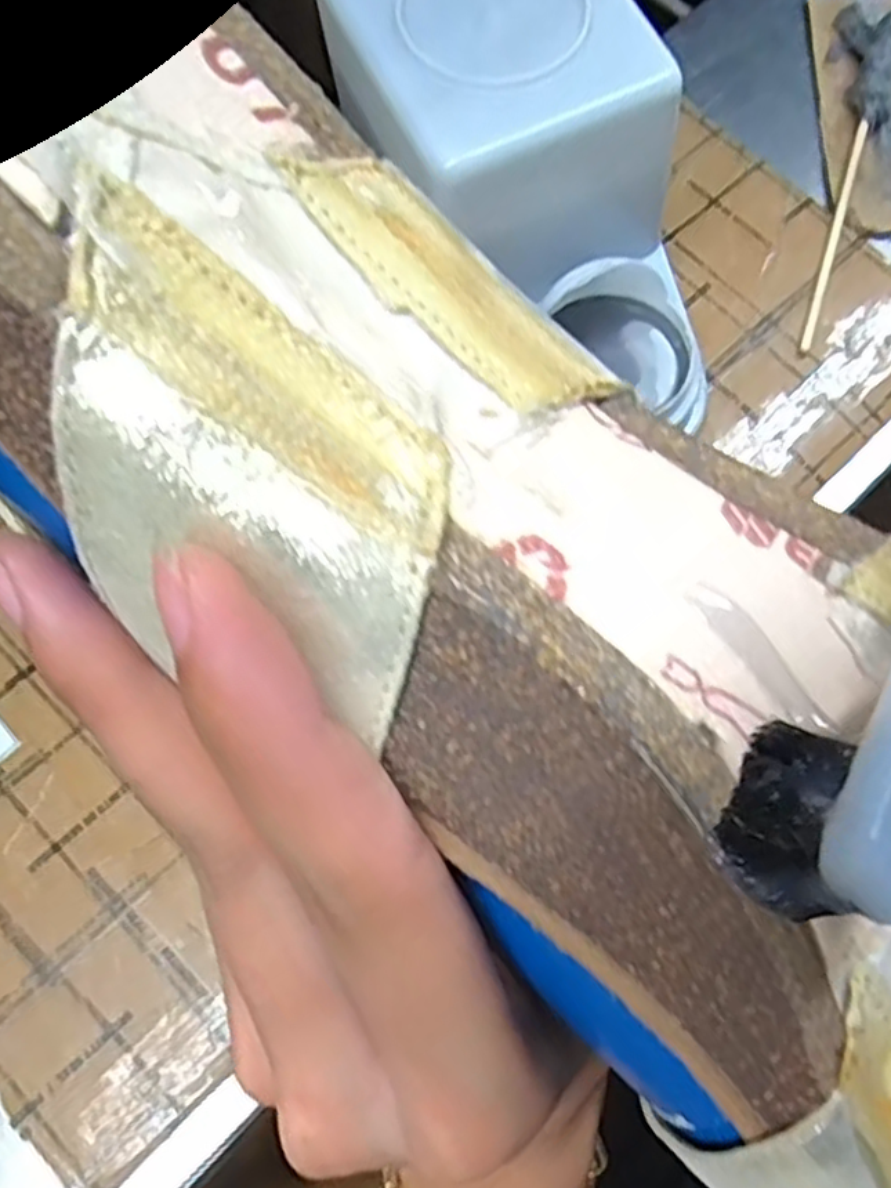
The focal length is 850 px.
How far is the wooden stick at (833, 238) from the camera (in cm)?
39.0
